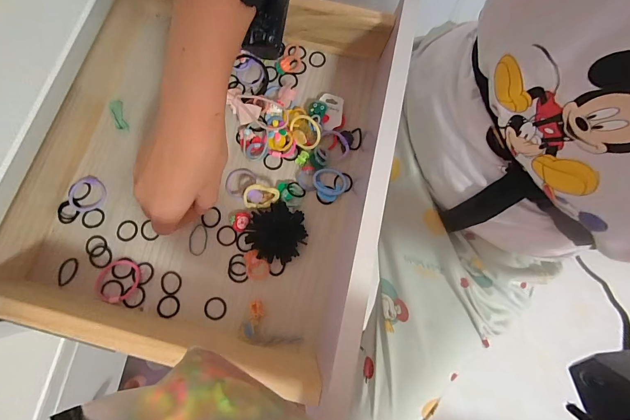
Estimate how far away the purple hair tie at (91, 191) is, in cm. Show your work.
Edges: (67, 194), (107, 194)
Actual size ≈ 4.1 cm
Size in pixels = 107 − 67 = 40 px
Focal length ≈ 310 px
Distance from the camera = focal length × actual size / size in pixels = 310 × 4.1 / 40 = 31.8 cm
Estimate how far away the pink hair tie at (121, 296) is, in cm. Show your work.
Edges: (95, 281), (139, 281)
Actual size ≈ 4.2 cm
Size in pixels = 139 − 95 = 44 px
Distance from the camera = focal length × actual size / size in pixels = 310 × 4.2 / 44 = 29.6 cm
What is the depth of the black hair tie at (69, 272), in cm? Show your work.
Edges: (72, 257), (62, 287)
Actual size ≈ 3.0 cm
Size in pixels = √((72 − 62)² + (287 − 257)²) = 32 px
Distance from the camera = focal length × actual size / size in pixels = 310 × 3.0 / 32 = 29.1 cm
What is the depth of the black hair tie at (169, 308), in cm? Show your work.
Edges: (156, 307), (180, 307)
Actual size ≈ 2.2 cm
Size in pixels = 180 − 156 = 24 px
Distance from the camera = focal length × actual size / size in pixels = 310 × 2.2 / 24 = 28.4 cm
